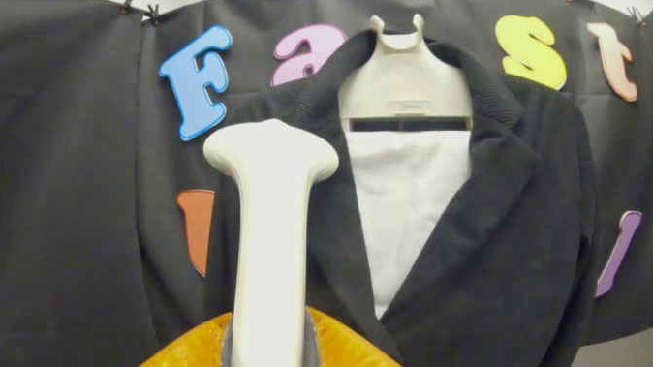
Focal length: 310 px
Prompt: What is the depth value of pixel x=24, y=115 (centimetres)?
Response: 44.6 cm

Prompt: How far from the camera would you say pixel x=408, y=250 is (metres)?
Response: 0.262 m

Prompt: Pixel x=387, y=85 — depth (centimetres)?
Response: 29.1 cm

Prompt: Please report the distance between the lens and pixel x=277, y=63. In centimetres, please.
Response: 75.4 cm

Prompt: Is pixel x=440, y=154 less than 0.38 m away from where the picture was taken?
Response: yes

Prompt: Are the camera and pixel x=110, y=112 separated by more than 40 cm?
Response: yes

